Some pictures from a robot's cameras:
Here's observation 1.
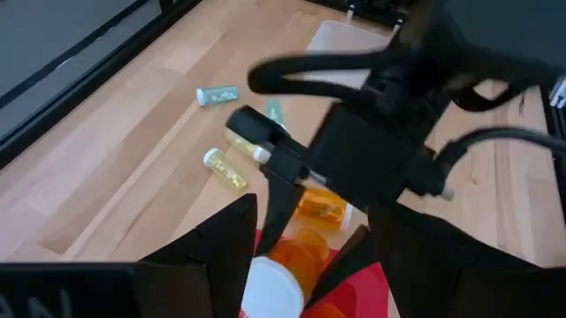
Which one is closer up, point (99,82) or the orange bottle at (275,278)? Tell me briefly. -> The orange bottle at (275,278) is in front.
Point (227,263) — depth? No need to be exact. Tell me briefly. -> It's about 75 mm away.
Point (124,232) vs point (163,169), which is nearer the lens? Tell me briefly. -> Should be point (124,232).
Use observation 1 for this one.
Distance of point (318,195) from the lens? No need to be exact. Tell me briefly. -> About 338 mm from the camera.
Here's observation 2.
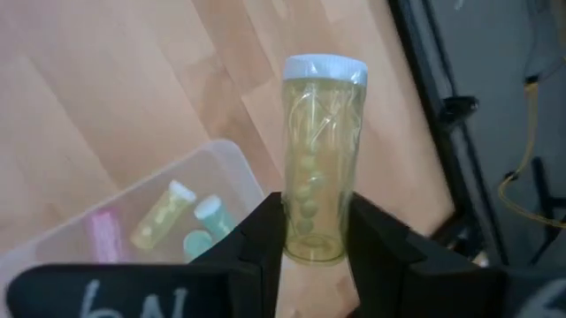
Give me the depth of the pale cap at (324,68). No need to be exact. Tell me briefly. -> Roughly 100 mm.
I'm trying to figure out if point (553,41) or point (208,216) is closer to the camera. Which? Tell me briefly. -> I'd say point (208,216).
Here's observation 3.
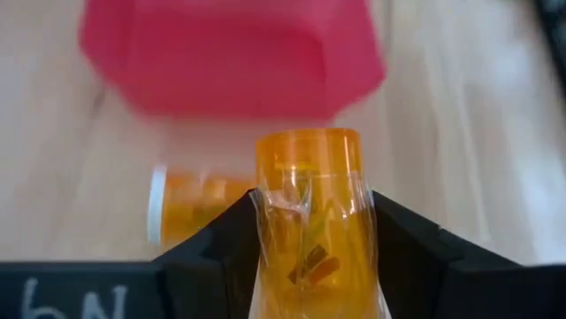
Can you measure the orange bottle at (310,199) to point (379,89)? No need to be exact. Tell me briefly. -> Best guess: 231 mm.
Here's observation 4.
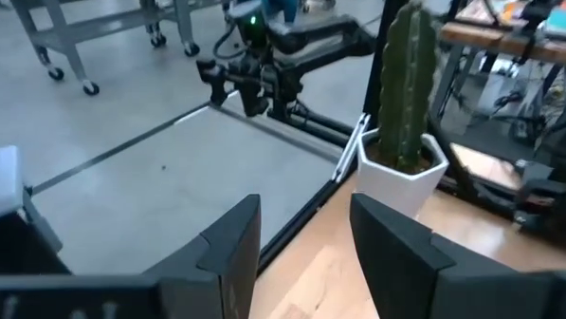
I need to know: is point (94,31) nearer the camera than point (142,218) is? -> no
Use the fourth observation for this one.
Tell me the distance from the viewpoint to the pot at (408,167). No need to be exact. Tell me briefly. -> I'd estimate 472 mm.
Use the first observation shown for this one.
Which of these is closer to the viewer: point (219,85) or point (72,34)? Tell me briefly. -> Closer: point (219,85)
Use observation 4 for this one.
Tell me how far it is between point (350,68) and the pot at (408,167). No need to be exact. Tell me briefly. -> Looks like 2679 mm.
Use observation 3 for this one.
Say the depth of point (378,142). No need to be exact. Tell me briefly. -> Around 257 mm.
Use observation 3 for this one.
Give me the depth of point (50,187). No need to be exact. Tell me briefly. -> Depth: 177 mm.
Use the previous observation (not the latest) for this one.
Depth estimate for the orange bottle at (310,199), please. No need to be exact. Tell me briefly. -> Depth: 82 mm.
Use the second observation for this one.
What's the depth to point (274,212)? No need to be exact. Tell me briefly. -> Point (274,212) sits about 86 mm away.
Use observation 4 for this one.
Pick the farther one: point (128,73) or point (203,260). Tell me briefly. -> Point (128,73) lies farther out.
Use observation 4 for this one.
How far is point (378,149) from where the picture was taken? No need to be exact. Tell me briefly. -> Somewhere near 500 mm.
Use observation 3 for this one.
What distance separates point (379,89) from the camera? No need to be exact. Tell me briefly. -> Roughly 280 mm.
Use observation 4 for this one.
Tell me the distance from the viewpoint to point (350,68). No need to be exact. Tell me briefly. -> Looks like 2952 mm.
